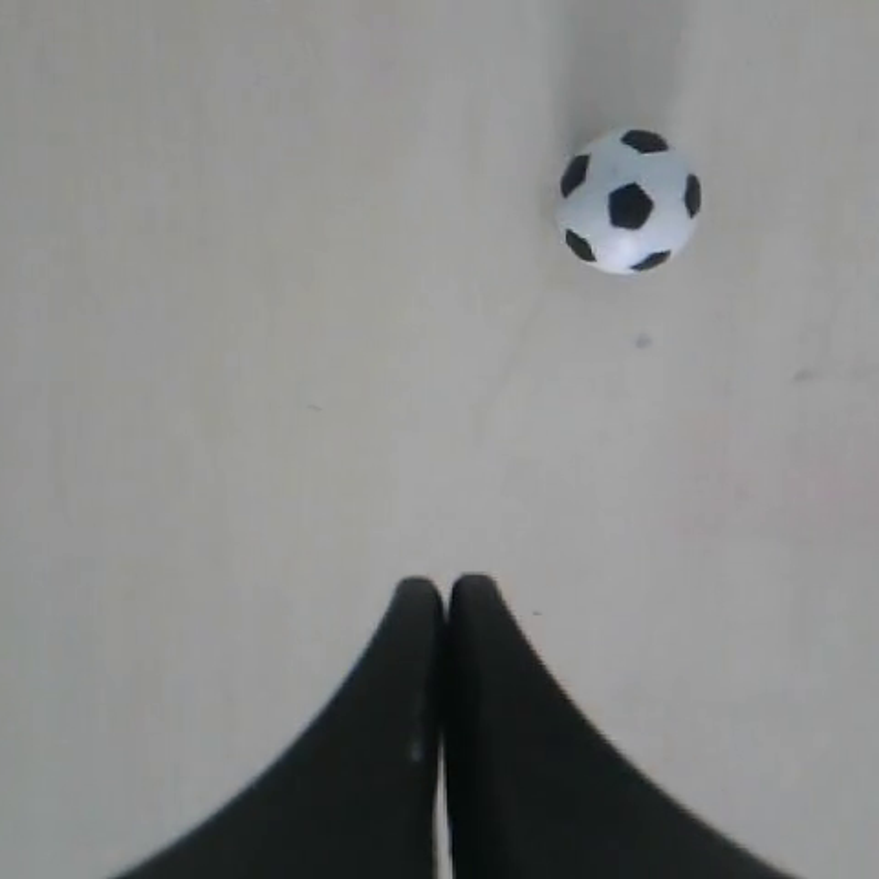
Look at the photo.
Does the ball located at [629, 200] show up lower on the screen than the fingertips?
no
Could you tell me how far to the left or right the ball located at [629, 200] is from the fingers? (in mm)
41 mm to the right
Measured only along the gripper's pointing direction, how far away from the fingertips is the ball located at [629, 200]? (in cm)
10.6 cm
